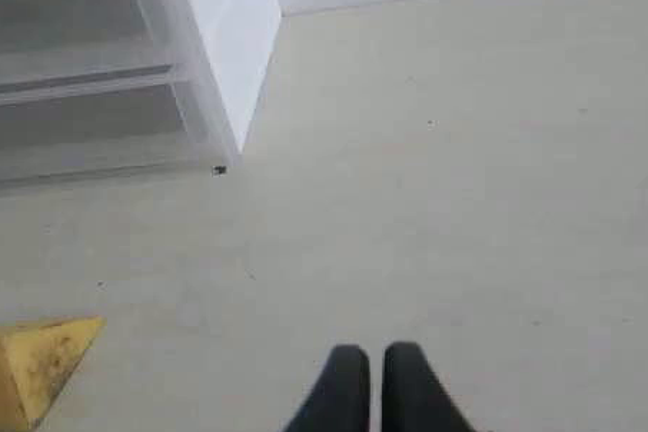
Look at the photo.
(1) What distance is the yellow sponge at [12, 369] from the robot's fingertips?
A) 51.9 centimeters B) 36.2 centimeters C) 25.3 centimeters
Solution: C
